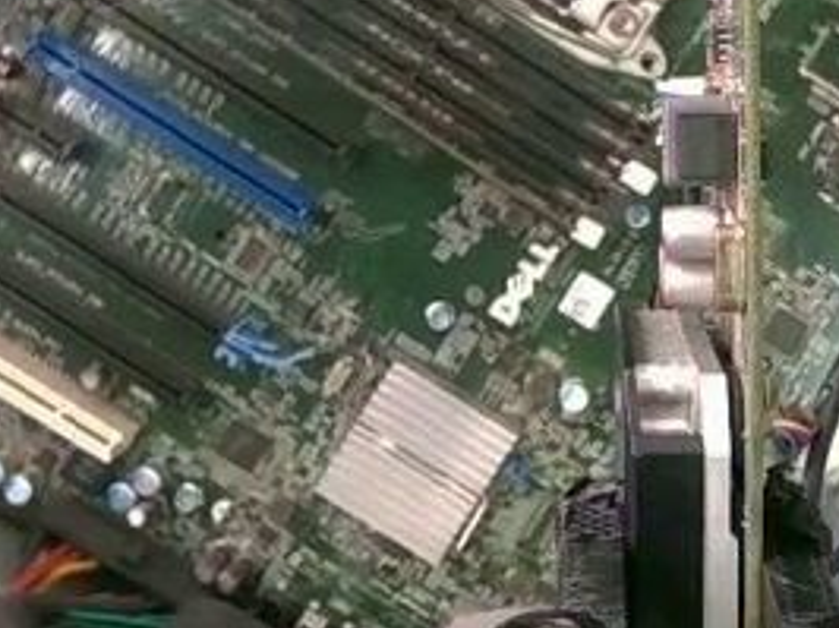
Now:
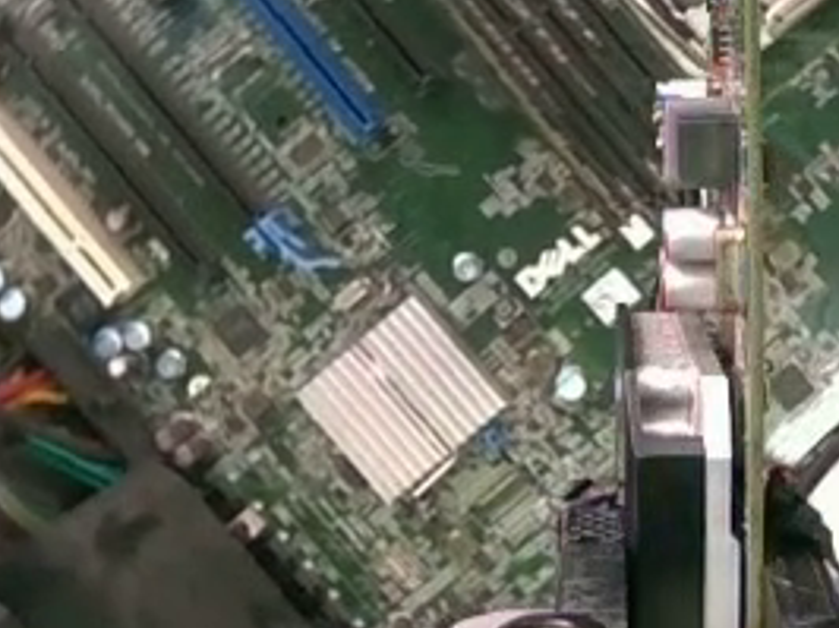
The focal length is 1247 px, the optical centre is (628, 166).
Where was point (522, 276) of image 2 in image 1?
[494, 308]
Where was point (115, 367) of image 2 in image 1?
[135, 518]
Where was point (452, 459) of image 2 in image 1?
[483, 503]
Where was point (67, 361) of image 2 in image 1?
[87, 526]
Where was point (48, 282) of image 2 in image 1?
[48, 457]
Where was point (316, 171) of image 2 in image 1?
[267, 271]
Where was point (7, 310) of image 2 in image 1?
[15, 497]
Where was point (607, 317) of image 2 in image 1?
[589, 321]
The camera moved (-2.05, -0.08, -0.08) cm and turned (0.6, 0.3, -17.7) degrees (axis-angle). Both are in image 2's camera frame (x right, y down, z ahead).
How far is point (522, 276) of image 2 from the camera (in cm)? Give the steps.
In image 1: (494, 308)
Lens distortion: small
Corrected for the turn = (494, 308) rotated by (-0.6, -0.3, 17.7) degrees = (448, 273)
Shift in x = 448 − 522 = -74 px
Pixels from centre = 448 − 628 = -180 px
Depth = (focal length × move right − pixels from centre × move ahead) / shift = (1247 × (-2.05) − (-180) × (-0.08)) / (-74) = (-2556.35 − 14.4) / (-74) = -2570.75 / (-74) = 34.7 cm
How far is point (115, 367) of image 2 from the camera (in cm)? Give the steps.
In image 1: (135, 518)
Lens distortion: small
Corrected for the turn = (135, 518) rotated by (-0.6, -0.3, 17.7) degrees = (40, 364)
Shift in x = 40 − 115 = -75 px
Pixels from centre = 40 − 628 = -588 px
Depth = (focal length × move right − pixels from centre × move ahead) / shift = (1247 × (-2.05) − (-588) × (-0.08)) / (-75) = (-2556.35 − 47.04) / (-75) = -2603.39 / (-75) = 34.7 cm
